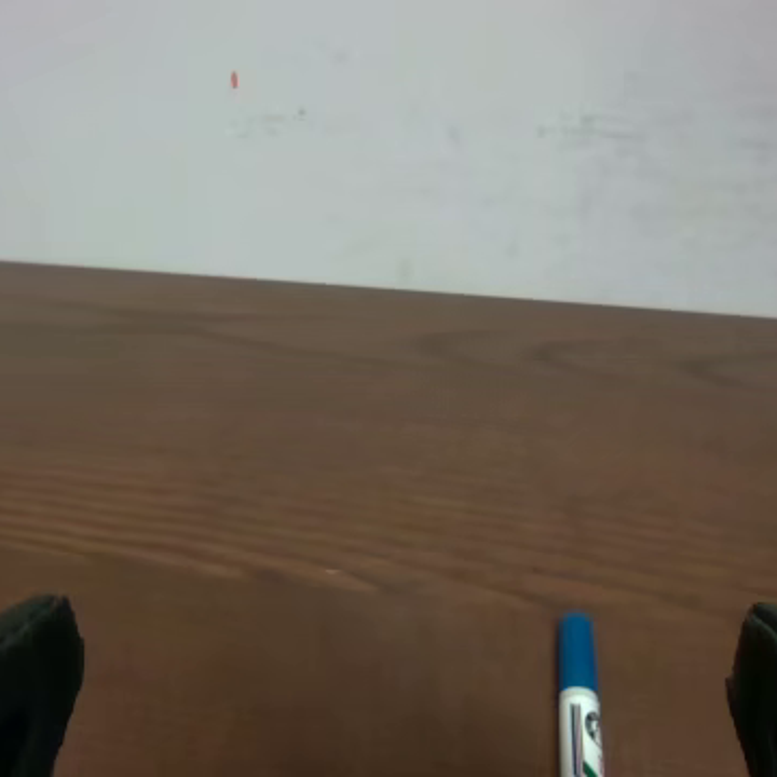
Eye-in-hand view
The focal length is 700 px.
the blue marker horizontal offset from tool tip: 6.7 cm to the right.
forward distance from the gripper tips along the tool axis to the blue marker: 10.9 cm.
